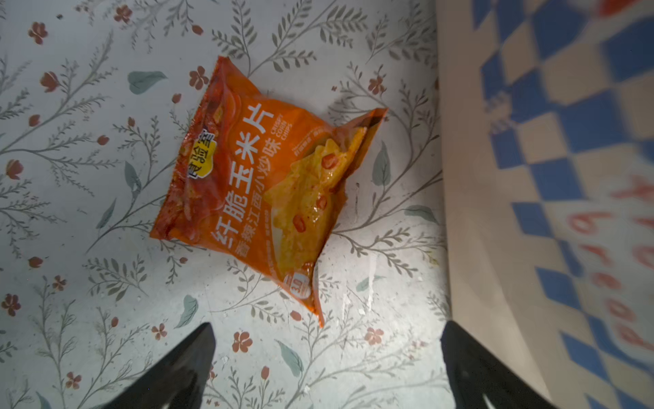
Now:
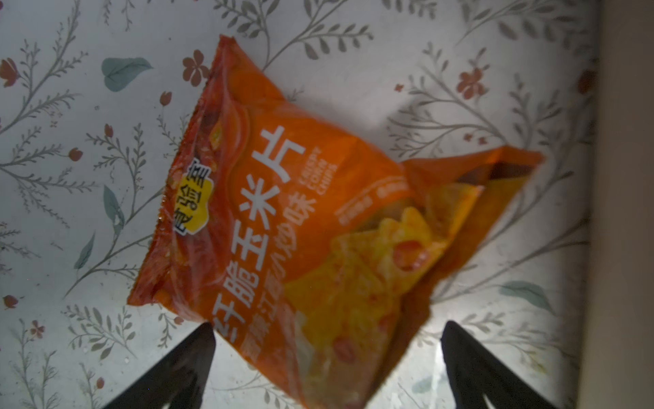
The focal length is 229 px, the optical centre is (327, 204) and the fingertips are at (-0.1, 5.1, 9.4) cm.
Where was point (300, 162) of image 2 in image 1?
[271, 122]
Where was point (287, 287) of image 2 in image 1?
[265, 194]
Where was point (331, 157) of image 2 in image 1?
[289, 119]
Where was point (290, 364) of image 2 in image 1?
[268, 250]
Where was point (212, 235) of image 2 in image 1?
[214, 178]
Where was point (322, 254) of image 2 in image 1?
[285, 173]
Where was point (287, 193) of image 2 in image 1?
[264, 139]
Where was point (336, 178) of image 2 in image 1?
[292, 130]
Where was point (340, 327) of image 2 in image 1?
[296, 209]
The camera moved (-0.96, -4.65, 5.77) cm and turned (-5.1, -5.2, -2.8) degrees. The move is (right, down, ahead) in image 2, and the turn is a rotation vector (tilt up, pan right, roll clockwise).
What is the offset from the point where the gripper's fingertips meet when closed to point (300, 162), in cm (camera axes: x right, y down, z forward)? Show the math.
Match in image 1: (271, 122)
Lens distortion: small, but non-square pixels can throw off triangulation
Estimated depth ~ 7.7 cm
Right of the camera = (x - centre x) * depth / focal length = (300 - 327) * 7.7 / 229 = -0.9 cm
Down from the camera = (y - centre y) * depth / focal length = (162 - 204) * 7.7 / 229 = -1.4 cm
From the fingertips = (right, down, depth) - fingertips = (-0.9, -1.4, 7.7) - (-0.1, 5.1, 9.4) = (-0.8, -6.5, -1.7) cm
Between the fingers? no
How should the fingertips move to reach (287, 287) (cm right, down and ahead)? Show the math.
Match in image 1: (265, 194)
Lens distortion: small
With the camera's turn undone = (265, 194) rotated by (5.1, 5.2, 2.8) degrees = (287, 171)
Disparity in y = 171 - 287 = -116 px
Pixels from centre = 171 - 204 = -33 px
Depth = (focal length * move down - pixels from centre * move ahead) / disparity = (229 * (-4.65) - (-33) * 5.77) / (-116) = (-1064.85 - (-190.41)) / (-116) = -874.44 / (-116) = 7.5 cm
Right of the camera ~ -1.3 cm
Down from the camera ~ 2.5 cm
From the fingertips = (right, down, depth) - fingertips = (-1.3, 2.5, 7.5) - (-0.1, 5.1, 9.4) = (-1.2, -2.6, -1.9) cm
Between the fingers? no
